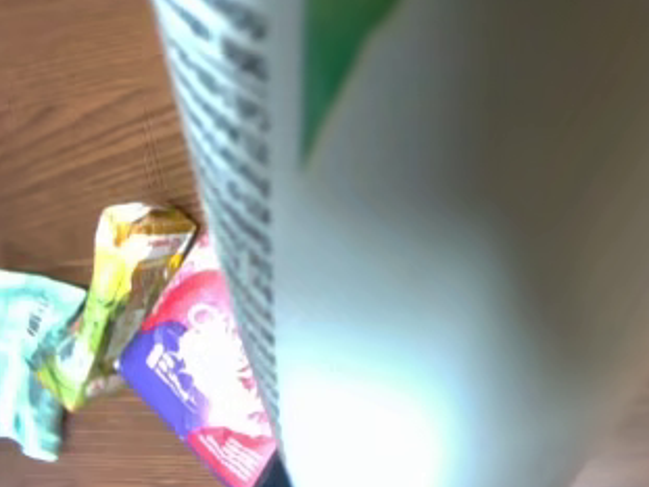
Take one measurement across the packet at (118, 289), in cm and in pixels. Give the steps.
Actual size ≈ 13.8 cm
Opposite edges: (67, 406), (155, 207)
Apparent size = √((155 − 67)² + (406 − 207)²) = 218 px
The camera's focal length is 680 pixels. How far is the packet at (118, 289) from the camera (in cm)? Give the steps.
Depth = focal length × actual size / apparent size = 680 × 13.8 / 218 = 43.0 cm
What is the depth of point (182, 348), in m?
0.403
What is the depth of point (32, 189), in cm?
51.7
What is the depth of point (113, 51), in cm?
50.1
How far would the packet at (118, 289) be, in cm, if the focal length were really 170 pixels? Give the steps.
Depth = focal length × actual size / apparent size = 170 × 13.8 / 218 = 10.8 cm
